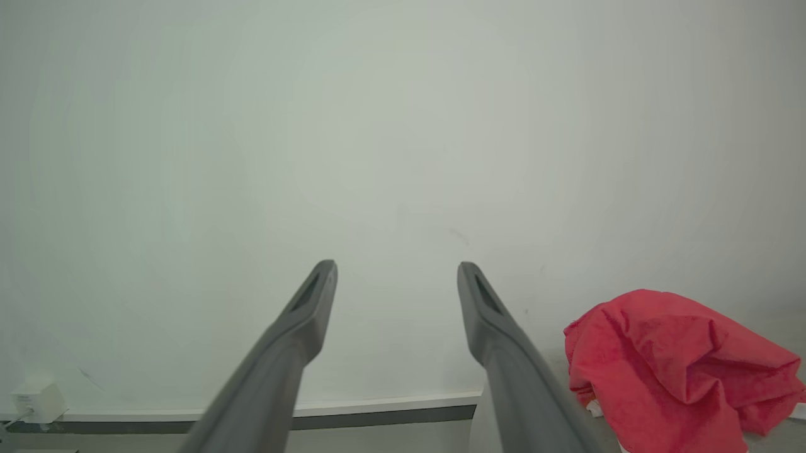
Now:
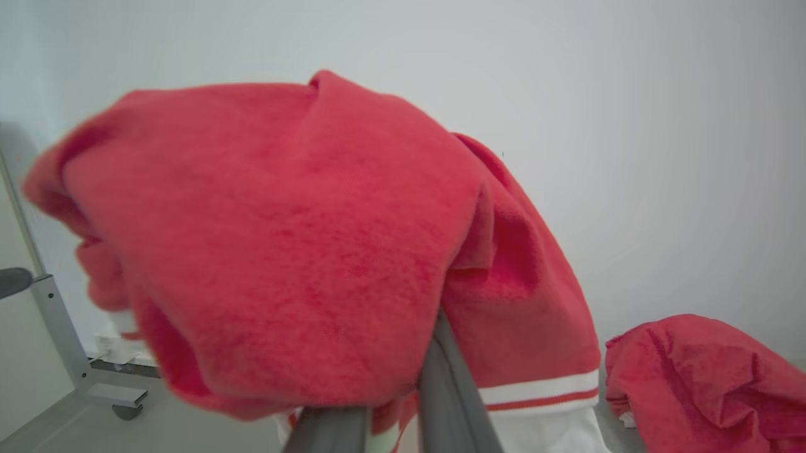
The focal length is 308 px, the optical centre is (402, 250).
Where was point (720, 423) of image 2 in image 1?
[687, 398]
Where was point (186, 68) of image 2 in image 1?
[91, 81]
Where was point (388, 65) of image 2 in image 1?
[314, 66]
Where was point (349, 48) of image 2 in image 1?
[271, 50]
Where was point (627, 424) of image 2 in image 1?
[595, 413]
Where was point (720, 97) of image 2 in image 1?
[641, 80]
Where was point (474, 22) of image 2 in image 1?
[399, 19]
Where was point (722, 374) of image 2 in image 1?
[682, 346]
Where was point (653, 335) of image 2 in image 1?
[608, 315]
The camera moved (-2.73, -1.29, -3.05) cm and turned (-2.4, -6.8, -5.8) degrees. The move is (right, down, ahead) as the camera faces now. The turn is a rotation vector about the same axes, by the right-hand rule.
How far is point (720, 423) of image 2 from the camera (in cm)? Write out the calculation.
Match in image 1: (687, 398)
Lens distortion: too large to triangulate
Depth ≈ 22.8 cm
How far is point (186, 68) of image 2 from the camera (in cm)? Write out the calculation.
Match in image 1: (91, 81)
Lens distortion: too large to triangulate
Depth ≈ 58.6 cm
